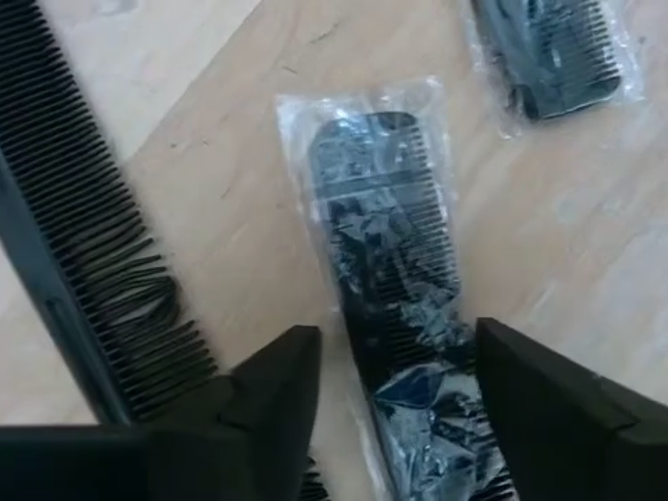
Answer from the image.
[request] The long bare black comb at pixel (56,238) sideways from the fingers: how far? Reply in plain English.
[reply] Measured sideways from the fingers, the position of the long bare black comb at pixel (56,238) is 7.2 cm to the left.
